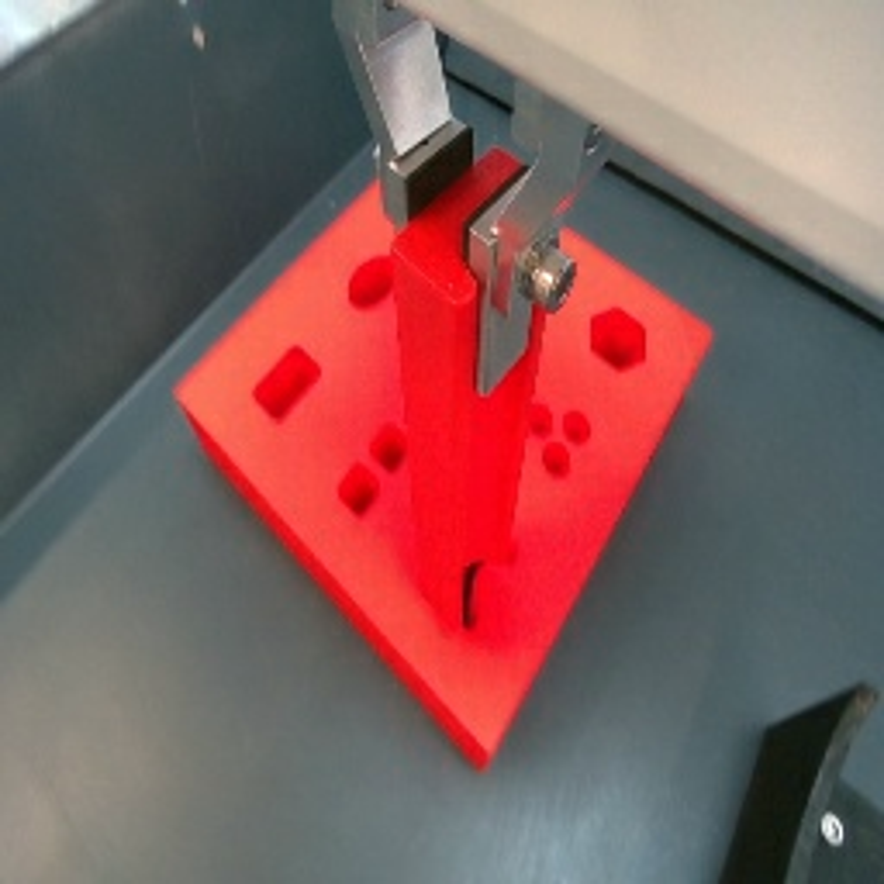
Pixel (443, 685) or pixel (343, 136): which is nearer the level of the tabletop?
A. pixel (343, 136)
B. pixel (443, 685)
A

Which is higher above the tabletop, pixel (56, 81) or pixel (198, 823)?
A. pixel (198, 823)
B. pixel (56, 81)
B

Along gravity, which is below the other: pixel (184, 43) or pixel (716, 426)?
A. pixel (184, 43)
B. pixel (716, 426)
B

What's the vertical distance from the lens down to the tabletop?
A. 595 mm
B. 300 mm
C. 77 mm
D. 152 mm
B

